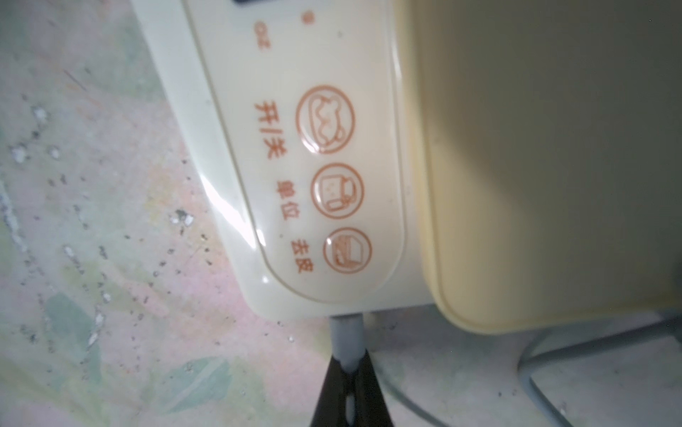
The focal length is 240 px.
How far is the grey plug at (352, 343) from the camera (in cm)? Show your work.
Physical span ≈ 1.2 cm
Edges: (331, 345), (365, 342)
Span in pixels = √((365 − 331)² + (345 − 342)²) = 34 px
Distance = focal length × physical span ÷ span in pixels = 240 × 1.2 ÷ 34 = 8.5 cm
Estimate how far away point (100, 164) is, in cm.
7.6
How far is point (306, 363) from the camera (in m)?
0.105
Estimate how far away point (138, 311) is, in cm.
9.7
